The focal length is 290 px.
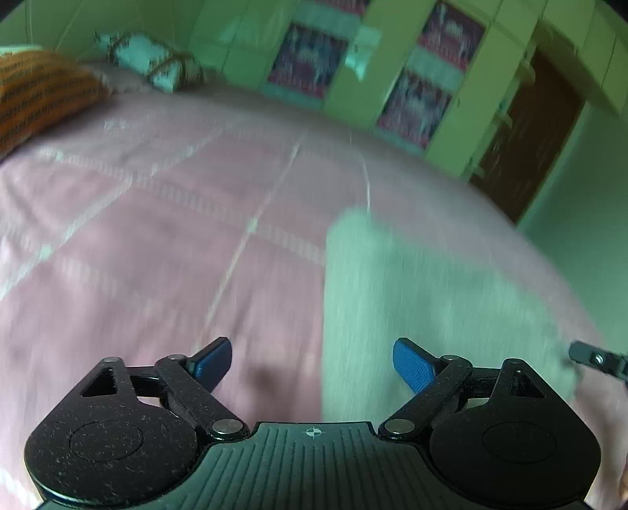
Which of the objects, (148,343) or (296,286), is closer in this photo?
(148,343)

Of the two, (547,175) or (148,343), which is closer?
(148,343)

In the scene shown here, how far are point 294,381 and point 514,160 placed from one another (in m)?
2.976

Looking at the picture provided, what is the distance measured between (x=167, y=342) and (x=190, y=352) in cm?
1.6

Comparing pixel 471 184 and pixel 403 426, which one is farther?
pixel 471 184

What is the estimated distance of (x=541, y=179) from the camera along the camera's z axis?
2.225 meters

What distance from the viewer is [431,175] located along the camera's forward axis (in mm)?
948

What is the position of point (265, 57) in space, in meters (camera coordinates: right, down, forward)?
(-0.294, -1.336, 1.455)

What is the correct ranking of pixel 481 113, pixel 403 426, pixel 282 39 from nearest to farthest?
pixel 403 426 → pixel 282 39 → pixel 481 113

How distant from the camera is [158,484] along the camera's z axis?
4.0 cm

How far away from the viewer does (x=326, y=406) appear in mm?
159

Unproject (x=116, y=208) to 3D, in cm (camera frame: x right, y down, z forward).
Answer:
(-18.1, -5.9, 22.3)

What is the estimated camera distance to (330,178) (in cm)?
48.7

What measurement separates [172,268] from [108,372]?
13.3 centimetres

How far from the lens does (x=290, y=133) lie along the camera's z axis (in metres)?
0.621

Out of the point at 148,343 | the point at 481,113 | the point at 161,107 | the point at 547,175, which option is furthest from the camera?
the point at 547,175

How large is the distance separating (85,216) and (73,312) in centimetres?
11.2

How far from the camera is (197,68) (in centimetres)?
79.0

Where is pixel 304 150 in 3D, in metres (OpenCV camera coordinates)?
(-0.017, -0.243, 0.554)

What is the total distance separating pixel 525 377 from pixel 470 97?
2137mm

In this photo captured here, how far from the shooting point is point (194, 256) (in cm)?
21.9

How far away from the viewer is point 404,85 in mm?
1533

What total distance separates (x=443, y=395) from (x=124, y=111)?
2.168 feet
